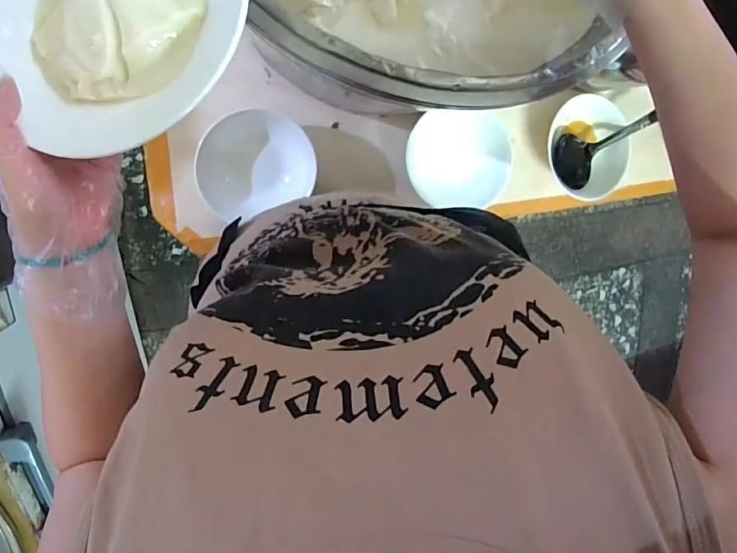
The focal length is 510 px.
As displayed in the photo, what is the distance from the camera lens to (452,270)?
27.6 cm

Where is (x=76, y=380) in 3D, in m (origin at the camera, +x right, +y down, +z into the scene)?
(-0.188, 0.076, 0.289)

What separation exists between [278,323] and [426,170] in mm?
544

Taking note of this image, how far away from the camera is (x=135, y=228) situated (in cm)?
134.1

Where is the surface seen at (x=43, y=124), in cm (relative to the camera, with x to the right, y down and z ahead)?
(-19.8, -8.9, 25.3)

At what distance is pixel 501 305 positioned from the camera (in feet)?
0.822

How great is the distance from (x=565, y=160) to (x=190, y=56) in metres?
0.688

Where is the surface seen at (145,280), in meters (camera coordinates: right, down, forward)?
(-0.658, 0.023, 1.403)

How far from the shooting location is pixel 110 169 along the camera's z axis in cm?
27.9

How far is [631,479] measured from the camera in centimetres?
18.4

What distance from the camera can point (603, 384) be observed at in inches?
8.70

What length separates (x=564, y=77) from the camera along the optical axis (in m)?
0.339

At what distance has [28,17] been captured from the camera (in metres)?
0.231

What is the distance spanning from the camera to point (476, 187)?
30.93 inches

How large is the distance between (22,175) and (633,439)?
1.083 ft

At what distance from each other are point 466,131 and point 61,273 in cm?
66.3

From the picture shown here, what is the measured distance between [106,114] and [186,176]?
524mm
